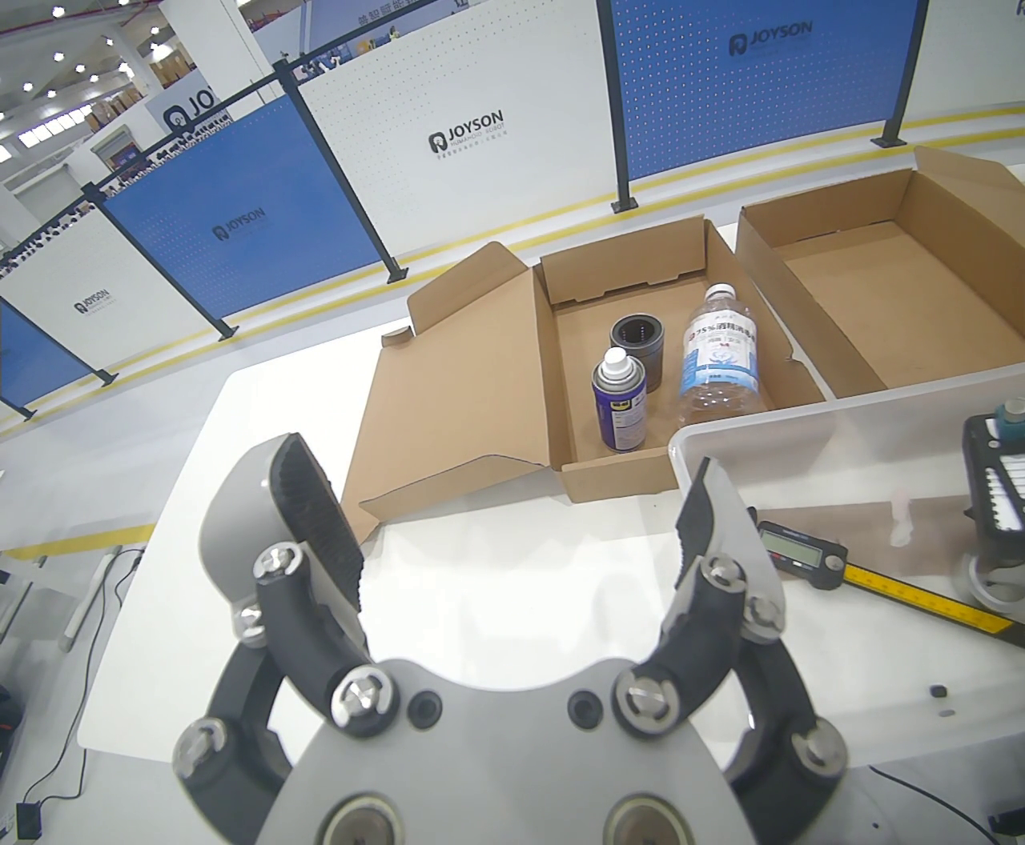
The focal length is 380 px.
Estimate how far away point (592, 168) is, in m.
2.13
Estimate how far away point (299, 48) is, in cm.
225.2
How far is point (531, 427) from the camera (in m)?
0.35
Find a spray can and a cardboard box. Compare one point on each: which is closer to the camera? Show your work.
Spray can: pixel (621, 386), depth ≈ 30.9 cm
Cardboard box: pixel (482, 394), depth ≈ 41.9 cm
Depths: 30.9 < 41.9
Closer to the camera: spray can
